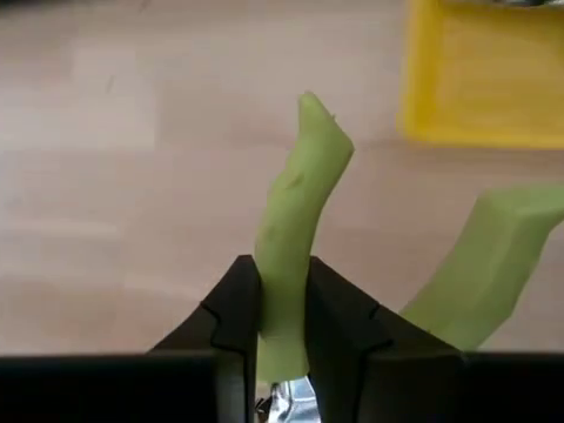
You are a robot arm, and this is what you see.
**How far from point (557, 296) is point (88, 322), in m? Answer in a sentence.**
The vector from point (88, 322) to point (557, 296) has a length of 0.264 metres.

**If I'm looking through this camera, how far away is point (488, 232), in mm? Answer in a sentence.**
Point (488, 232) has a depth from the camera of 175 millimetres.

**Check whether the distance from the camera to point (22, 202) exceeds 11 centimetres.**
yes

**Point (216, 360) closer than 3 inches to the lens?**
yes

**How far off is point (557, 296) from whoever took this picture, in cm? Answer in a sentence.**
The distance from the camera to point (557, 296) is 18.5 centimetres.

